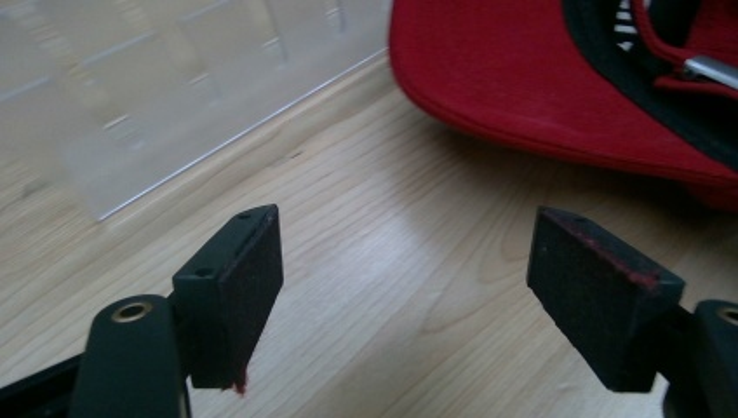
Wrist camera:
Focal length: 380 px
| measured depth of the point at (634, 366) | 7.5 centimetres |
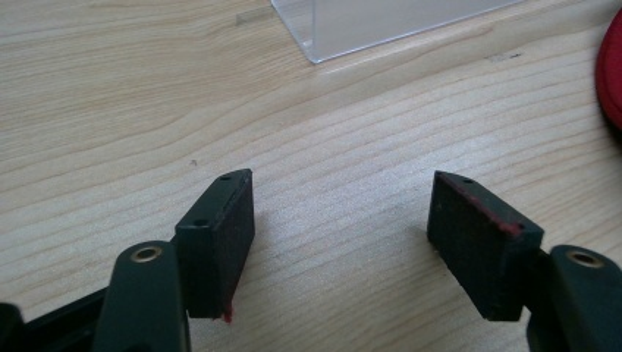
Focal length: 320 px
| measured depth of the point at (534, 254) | 7.5 centimetres |
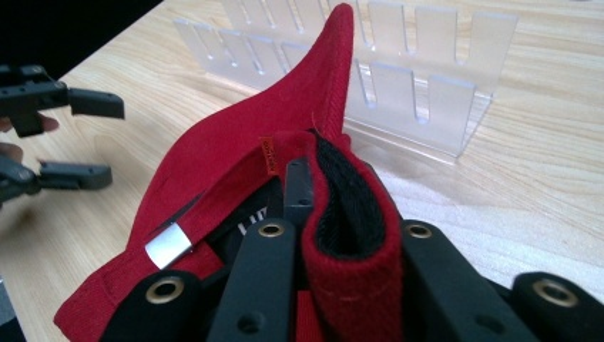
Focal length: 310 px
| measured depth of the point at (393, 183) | 22.0 centimetres |
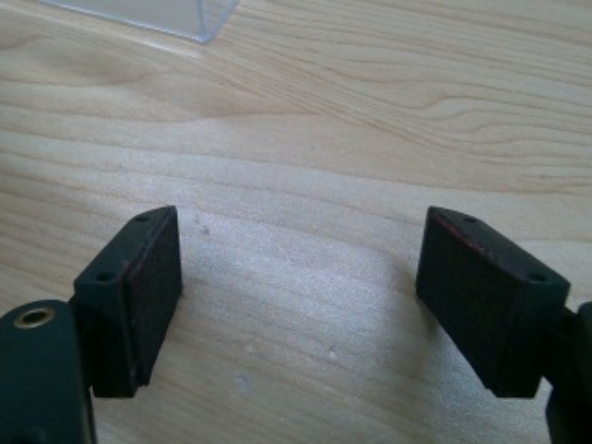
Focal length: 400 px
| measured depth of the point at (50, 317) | 6.1 centimetres |
